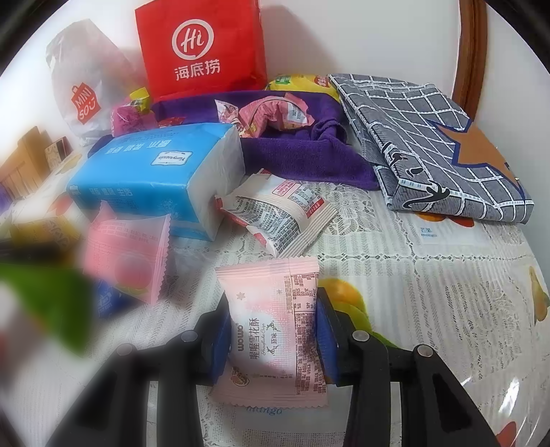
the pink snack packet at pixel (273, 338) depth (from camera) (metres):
0.09
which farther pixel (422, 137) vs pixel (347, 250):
pixel (422, 137)
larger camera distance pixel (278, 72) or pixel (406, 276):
pixel (278, 72)
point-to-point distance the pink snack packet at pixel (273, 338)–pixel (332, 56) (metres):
0.52
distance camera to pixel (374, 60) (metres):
0.35
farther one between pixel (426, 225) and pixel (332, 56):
pixel (332, 56)
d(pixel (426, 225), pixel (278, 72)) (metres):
0.43
